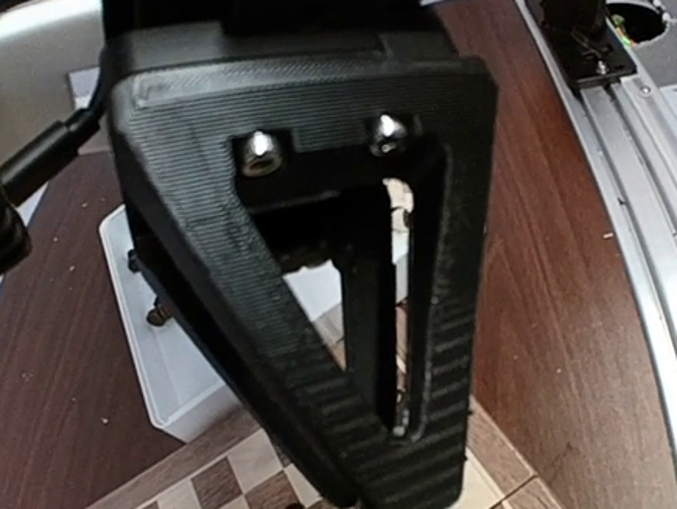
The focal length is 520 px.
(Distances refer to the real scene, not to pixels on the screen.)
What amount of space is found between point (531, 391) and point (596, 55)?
1.053ft

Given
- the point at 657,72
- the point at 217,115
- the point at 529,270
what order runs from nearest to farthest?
1. the point at 217,115
2. the point at 529,270
3. the point at 657,72

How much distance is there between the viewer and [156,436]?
37.1 cm

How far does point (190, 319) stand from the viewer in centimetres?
10.3

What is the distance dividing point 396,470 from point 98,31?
0.314ft

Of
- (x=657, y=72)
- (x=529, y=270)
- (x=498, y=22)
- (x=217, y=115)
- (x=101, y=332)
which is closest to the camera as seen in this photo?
(x=217, y=115)

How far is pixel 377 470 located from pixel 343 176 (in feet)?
0.159

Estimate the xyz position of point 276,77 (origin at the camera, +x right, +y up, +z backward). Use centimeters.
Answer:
(-0.9, 2.6, -7.5)

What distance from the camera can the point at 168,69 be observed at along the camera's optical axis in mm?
70

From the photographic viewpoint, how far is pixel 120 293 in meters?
0.427

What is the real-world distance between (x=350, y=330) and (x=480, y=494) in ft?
0.558

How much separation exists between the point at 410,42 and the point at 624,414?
0.262 m

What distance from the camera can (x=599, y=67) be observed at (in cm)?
41.5

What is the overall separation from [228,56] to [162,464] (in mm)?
322

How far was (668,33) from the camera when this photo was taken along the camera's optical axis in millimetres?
425

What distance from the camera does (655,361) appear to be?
0.880ft

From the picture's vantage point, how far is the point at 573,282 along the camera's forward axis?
0.321 meters

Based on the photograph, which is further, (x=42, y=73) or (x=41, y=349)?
(x=41, y=349)

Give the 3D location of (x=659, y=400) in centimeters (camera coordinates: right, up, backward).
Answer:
(18.4, -8.4, -25.4)

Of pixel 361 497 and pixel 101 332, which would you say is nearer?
pixel 361 497

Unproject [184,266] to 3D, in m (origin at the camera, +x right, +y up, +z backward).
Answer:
(-0.023, -0.002, -0.075)

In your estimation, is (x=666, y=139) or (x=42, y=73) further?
(x=666, y=139)

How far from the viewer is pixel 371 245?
5.01 inches
